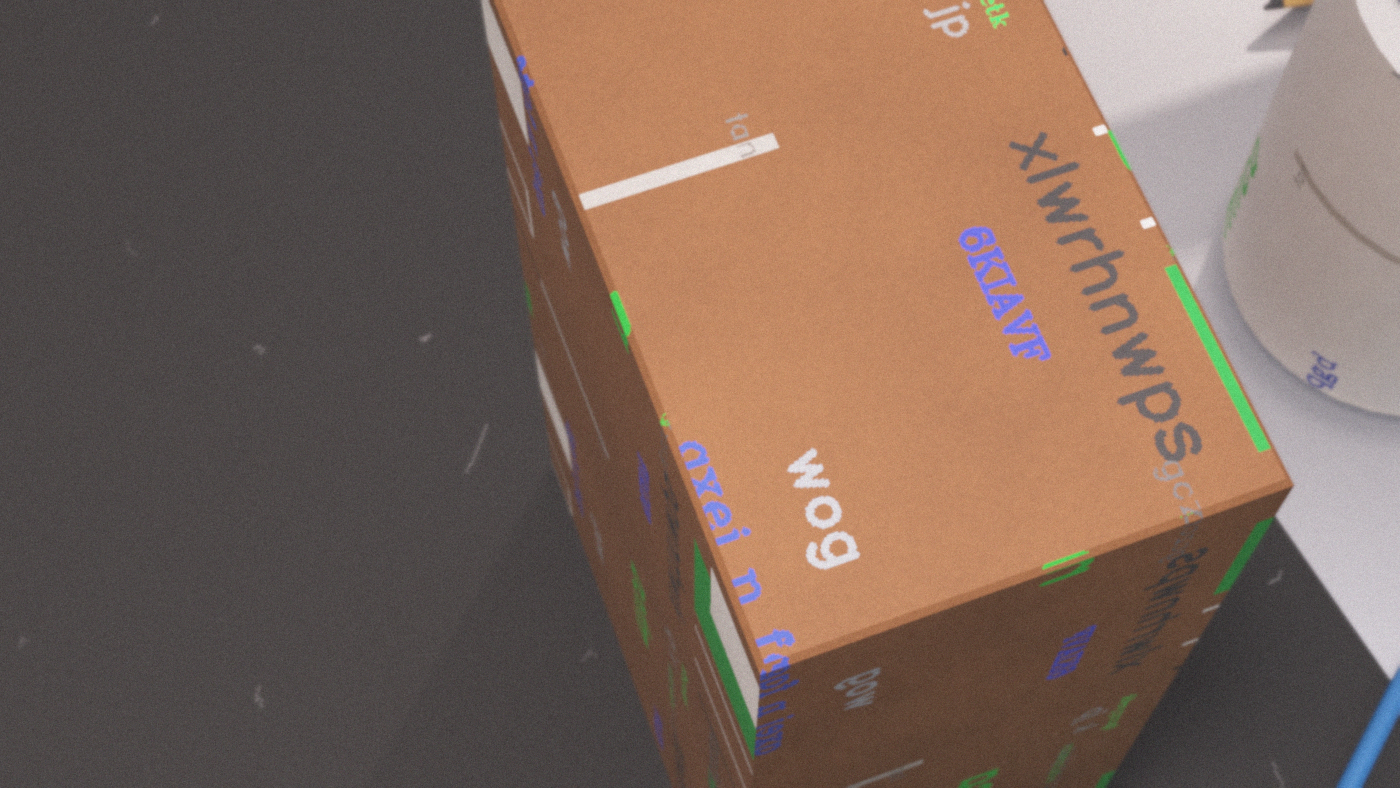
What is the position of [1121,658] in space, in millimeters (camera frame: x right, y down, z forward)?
(54, 34, 292)

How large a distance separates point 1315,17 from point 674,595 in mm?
158

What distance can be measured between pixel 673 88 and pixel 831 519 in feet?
0.19

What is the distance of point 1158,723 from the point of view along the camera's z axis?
40.6cm

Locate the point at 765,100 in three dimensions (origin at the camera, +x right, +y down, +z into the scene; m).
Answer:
(0.008, -0.035, 0.269)

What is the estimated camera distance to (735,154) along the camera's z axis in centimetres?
26.6

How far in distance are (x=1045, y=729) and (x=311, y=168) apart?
210mm

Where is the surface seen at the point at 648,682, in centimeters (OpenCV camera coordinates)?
(-0.9, 4.8, 37.8)

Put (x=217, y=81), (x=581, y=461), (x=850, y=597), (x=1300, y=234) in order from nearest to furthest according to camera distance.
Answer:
(x=850, y=597), (x=581, y=461), (x=1300, y=234), (x=217, y=81)

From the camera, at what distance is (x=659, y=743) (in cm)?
39.7

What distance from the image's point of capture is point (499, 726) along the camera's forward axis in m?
0.41

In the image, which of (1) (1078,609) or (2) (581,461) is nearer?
(1) (1078,609)

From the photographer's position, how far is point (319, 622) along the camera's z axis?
41.4 cm

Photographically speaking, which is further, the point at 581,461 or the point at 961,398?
the point at 581,461

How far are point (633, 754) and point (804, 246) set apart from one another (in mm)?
166

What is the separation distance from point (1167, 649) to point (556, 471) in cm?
15.6

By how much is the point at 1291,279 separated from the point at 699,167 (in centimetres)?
17.8

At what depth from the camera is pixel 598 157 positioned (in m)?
0.27

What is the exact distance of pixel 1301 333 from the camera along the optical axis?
0.41 m

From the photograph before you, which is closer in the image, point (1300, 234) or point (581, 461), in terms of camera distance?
point (581, 461)

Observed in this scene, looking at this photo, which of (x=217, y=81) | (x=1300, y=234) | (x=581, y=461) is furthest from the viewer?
(x=217, y=81)

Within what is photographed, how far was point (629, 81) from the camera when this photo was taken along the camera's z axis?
0.886 ft

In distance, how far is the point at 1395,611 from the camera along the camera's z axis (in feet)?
1.36
